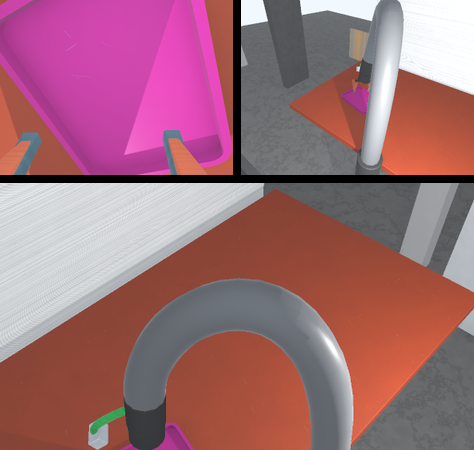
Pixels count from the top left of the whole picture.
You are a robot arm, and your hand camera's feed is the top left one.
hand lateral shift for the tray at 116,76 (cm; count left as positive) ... -0.7
